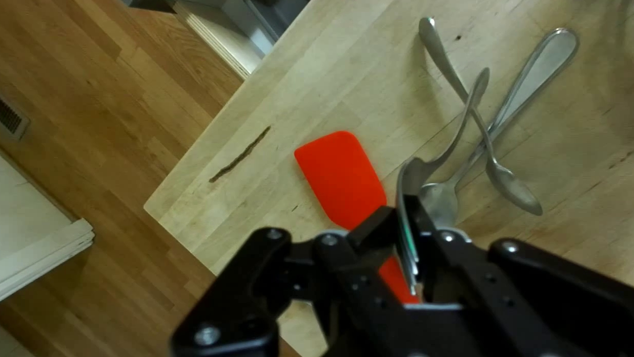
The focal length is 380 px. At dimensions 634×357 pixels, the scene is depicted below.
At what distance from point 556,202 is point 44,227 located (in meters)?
1.89

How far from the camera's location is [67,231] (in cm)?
165.1

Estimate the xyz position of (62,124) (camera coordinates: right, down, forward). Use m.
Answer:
(-1.043, -0.219, 1.560)

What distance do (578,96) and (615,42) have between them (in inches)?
1.50

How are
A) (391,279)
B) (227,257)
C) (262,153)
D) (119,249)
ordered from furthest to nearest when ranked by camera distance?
(119,249), (227,257), (262,153), (391,279)

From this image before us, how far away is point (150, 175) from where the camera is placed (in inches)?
60.35

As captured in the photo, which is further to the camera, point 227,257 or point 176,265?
point 176,265

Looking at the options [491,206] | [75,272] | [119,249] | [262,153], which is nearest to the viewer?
[491,206]

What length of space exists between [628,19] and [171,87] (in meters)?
1.37

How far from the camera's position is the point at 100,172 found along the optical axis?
1593mm

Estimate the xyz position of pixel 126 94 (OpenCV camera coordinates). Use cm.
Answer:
(-72.0, -31.9, 143.6)

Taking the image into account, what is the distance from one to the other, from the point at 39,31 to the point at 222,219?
1.55m

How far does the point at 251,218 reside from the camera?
14.04 inches

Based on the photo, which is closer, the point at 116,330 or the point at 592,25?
the point at 592,25

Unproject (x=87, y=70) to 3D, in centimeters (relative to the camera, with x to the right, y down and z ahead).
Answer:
(-86.8, -40.9, 144.4)

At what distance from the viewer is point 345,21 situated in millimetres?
280

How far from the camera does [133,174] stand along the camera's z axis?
1.55m

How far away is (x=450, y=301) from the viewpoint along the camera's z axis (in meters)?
0.11

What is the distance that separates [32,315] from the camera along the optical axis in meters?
2.05

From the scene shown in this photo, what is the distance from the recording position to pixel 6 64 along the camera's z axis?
1.52 meters

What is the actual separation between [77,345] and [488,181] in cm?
242.3

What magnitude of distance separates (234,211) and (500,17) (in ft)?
0.88

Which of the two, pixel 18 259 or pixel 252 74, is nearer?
pixel 252 74
